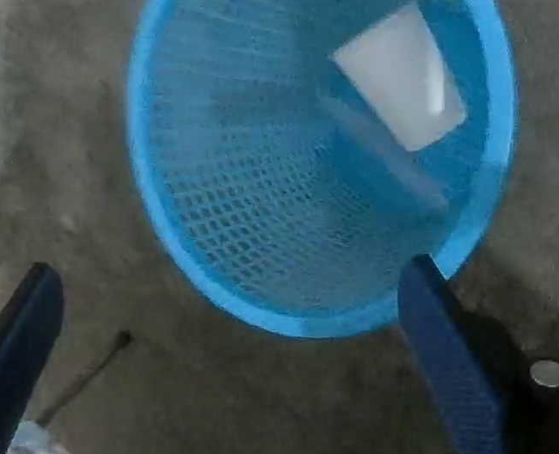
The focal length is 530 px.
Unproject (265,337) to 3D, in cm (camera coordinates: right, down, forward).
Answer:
(-1.4, 12.5, 59.0)

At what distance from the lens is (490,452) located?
0.237ft

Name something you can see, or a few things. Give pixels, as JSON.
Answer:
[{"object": "cup", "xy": [405, 87]}]

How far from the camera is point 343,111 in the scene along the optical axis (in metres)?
0.434

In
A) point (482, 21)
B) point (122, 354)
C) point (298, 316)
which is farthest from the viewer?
point (122, 354)

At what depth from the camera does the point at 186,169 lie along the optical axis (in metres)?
0.351

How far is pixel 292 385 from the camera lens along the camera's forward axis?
0.576 meters

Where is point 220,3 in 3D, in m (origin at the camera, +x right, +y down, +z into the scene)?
(-0.038, -0.148, 0.329)

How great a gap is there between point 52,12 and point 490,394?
0.895 m

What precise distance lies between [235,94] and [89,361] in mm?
627

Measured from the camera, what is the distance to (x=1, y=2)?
897 millimetres

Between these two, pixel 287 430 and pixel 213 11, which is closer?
pixel 213 11

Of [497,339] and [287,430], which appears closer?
[497,339]

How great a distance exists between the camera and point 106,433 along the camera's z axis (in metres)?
0.844

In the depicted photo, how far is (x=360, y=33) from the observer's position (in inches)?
16.07

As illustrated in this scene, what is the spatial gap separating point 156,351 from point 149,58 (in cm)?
48.8

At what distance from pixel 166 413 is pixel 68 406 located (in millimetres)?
305

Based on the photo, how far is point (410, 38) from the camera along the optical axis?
36.5 cm
